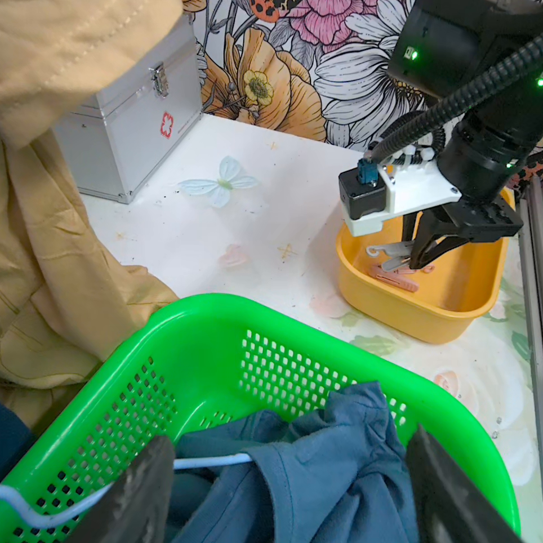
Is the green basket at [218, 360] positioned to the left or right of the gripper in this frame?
left
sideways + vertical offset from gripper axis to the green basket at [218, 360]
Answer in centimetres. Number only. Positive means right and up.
(-6.5, -14.1)
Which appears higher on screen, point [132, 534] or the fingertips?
the fingertips
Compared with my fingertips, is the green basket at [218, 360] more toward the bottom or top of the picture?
top
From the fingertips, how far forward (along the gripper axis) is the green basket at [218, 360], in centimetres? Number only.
18.4
